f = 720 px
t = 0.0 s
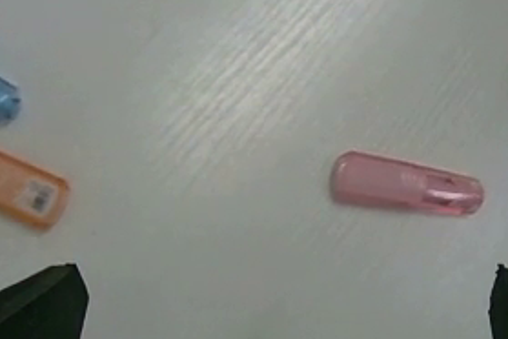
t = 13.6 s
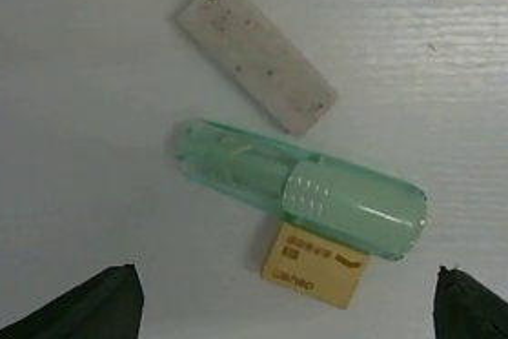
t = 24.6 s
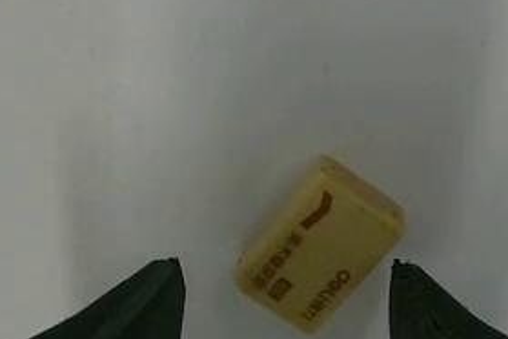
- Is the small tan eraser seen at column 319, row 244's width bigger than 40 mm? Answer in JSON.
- {"estimate": false}
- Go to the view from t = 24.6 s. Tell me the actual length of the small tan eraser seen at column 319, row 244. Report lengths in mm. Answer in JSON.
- {"estimate_mm": 34}
